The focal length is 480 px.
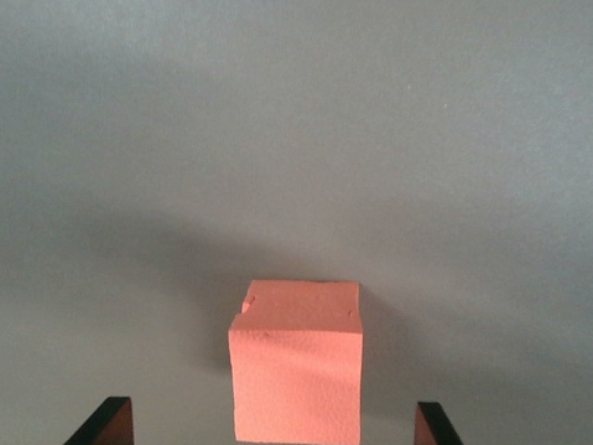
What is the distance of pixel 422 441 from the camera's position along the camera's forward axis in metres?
0.14

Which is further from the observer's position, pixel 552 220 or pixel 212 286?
pixel 212 286

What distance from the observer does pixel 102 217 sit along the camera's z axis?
0.27 meters

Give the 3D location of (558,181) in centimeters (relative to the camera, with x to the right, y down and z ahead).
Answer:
(13.2, -2.0, 23.9)

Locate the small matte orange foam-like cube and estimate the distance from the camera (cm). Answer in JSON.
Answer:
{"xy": [297, 363], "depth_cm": 20.9}

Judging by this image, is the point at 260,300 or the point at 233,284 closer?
the point at 260,300

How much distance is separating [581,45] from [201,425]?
0.29m

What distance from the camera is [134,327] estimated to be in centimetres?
28.2

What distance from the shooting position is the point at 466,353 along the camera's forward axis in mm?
263

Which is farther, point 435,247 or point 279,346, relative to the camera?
point 435,247

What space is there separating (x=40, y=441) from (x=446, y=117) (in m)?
0.32

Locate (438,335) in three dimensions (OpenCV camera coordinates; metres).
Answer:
(0.079, 0.063, 0.263)

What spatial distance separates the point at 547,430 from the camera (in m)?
0.27

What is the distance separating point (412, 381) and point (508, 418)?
0.06 metres

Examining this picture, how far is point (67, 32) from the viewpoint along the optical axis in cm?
25.0

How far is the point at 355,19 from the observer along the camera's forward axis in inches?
9.20

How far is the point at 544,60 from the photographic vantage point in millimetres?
228

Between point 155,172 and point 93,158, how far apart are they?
3.5 centimetres
